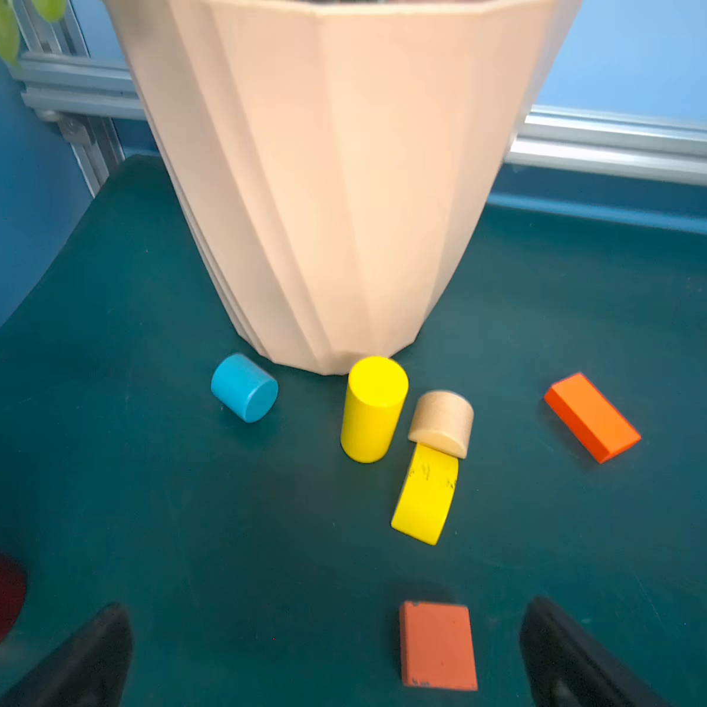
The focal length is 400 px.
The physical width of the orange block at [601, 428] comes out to 2.7 cm.
